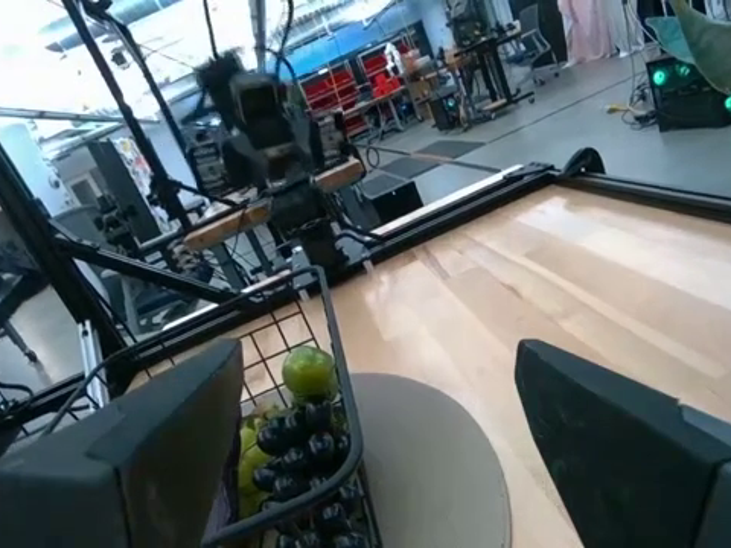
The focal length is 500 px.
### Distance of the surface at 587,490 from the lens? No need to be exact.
8 centimetres.

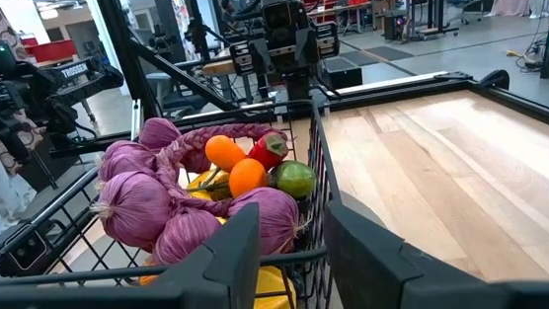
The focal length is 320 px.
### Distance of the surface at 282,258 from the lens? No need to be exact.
16 centimetres.

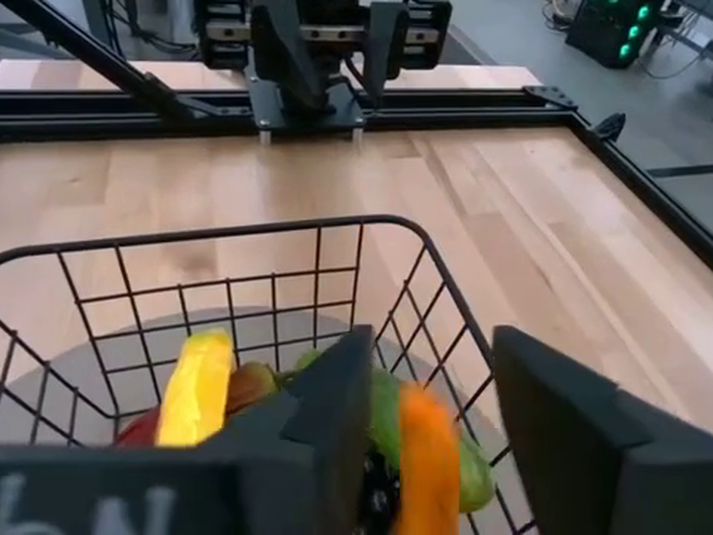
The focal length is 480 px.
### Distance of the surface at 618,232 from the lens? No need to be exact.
51 centimetres.

